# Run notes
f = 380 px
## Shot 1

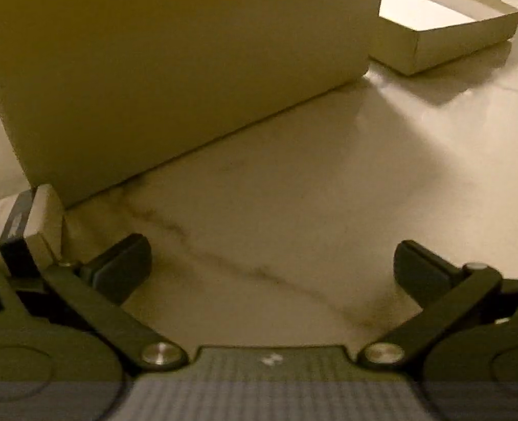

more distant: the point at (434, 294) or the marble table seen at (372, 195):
the marble table seen at (372, 195)
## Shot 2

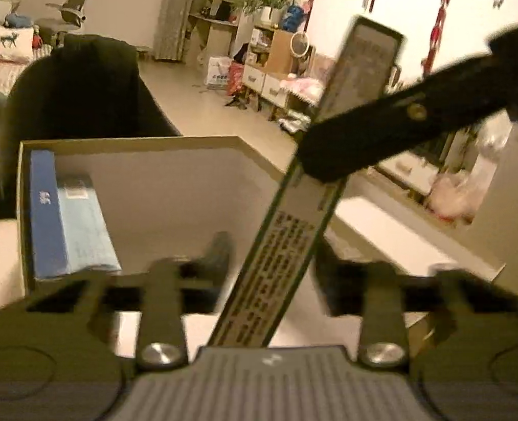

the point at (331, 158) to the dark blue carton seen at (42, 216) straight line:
7.2 inches
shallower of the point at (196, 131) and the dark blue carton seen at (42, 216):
the dark blue carton seen at (42, 216)
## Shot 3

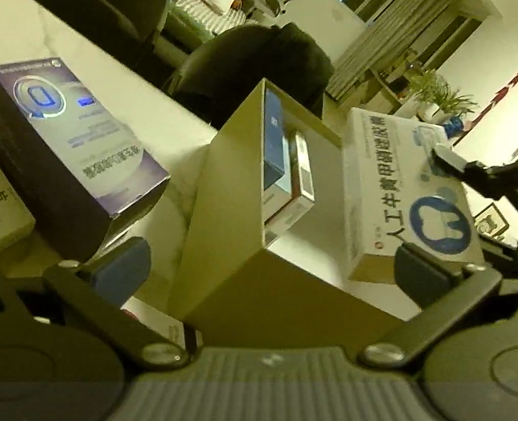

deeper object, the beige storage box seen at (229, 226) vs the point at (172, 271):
the point at (172, 271)
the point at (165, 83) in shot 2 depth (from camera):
143.5 inches
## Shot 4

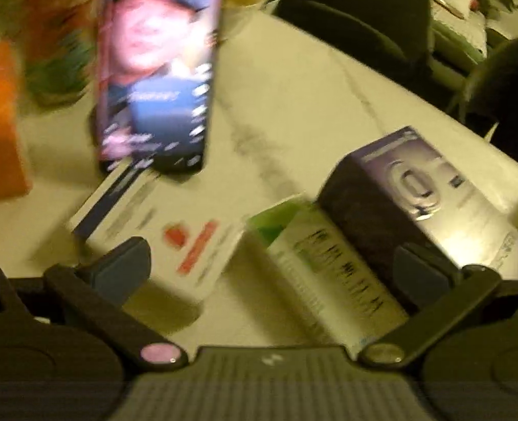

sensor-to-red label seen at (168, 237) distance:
7.5 inches
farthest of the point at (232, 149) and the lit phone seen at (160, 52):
the point at (232, 149)
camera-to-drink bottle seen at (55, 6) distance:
7.4 inches
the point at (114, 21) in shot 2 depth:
146.7 inches
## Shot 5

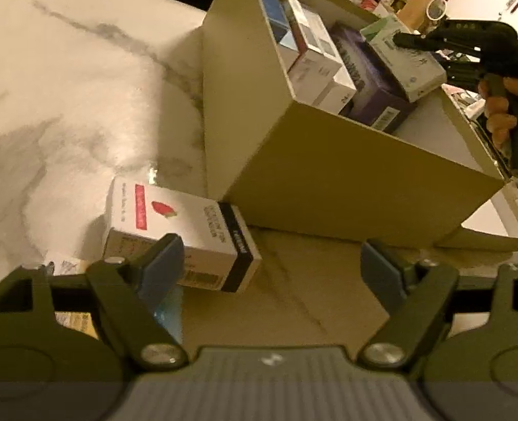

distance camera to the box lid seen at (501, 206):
20.1 inches
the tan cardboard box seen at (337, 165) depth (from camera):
8.9 inches
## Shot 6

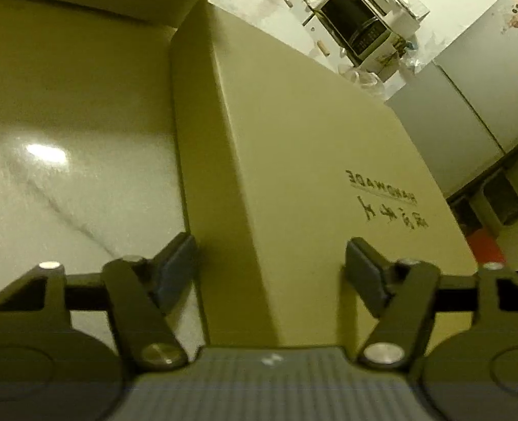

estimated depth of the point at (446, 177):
52.8 inches
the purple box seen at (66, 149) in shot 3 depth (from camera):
8.3 inches
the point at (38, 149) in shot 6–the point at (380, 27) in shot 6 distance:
74.5 inches
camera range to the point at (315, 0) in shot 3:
154.7 inches
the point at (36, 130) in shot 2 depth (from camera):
28.5 inches
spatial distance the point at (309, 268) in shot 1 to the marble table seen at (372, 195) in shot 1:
2.1 inches
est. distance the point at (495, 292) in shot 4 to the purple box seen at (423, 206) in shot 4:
5.0 inches
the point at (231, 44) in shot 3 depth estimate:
34.7 inches
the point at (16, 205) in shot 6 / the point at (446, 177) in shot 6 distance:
57.9 inches
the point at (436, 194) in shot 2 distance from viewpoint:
67.5 inches
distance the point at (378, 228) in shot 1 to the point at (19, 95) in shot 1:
6.3 inches
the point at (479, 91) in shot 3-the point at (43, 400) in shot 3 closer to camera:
the point at (43, 400) in shot 3
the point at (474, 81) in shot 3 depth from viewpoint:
118.5 inches
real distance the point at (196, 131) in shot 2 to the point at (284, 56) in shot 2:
38.1 inches
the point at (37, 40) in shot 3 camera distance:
13.6 inches
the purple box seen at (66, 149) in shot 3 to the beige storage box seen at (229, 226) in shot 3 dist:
4.6 inches
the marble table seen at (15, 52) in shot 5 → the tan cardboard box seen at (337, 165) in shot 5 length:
10.4 inches
